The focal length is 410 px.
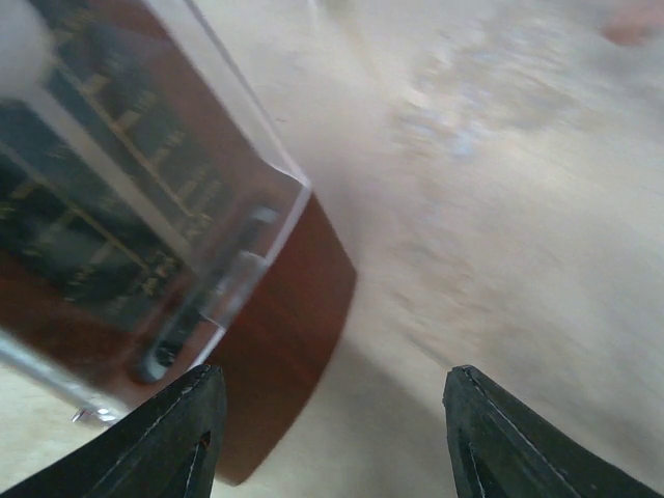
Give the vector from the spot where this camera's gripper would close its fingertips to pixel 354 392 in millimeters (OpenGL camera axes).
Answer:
(7, -20, -54)

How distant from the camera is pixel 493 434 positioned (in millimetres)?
69

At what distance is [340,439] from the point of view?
0.141 meters

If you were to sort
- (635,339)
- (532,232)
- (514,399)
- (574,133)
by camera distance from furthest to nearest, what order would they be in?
(574,133)
(532,232)
(635,339)
(514,399)

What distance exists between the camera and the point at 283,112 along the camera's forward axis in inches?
9.11

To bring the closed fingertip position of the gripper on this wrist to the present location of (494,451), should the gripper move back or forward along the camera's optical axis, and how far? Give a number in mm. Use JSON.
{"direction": "back", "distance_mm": 27}

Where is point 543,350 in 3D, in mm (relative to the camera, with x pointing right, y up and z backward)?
(78, -38, -149)

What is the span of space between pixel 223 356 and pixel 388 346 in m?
0.073

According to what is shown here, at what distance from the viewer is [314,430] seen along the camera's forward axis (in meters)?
0.144

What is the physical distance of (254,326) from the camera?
113mm

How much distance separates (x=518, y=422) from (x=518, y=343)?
0.312ft

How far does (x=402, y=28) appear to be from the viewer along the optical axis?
0.259 metres

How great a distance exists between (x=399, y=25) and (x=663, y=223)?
0.619 ft

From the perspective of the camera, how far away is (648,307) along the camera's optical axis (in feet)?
0.497

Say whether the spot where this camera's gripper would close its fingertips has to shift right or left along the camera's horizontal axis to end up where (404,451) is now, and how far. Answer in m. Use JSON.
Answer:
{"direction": "right", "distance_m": 0.024}

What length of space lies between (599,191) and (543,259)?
0.152 ft

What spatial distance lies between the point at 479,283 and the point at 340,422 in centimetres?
7.7

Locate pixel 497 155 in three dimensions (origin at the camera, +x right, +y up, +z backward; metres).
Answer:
(0.081, 0.045, -0.197)

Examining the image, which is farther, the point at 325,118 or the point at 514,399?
the point at 325,118

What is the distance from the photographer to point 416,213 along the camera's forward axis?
18.6 cm

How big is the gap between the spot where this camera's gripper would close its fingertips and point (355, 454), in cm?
5.8

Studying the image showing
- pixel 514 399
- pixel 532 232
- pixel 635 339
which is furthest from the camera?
pixel 532 232

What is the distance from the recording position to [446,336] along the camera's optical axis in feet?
0.510

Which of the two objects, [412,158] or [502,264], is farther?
[412,158]

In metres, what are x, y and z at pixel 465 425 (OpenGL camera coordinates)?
(0.027, -0.037, -0.083)

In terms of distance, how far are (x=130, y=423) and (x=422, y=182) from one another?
6.35 inches

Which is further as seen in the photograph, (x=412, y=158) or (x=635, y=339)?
(x=412, y=158)
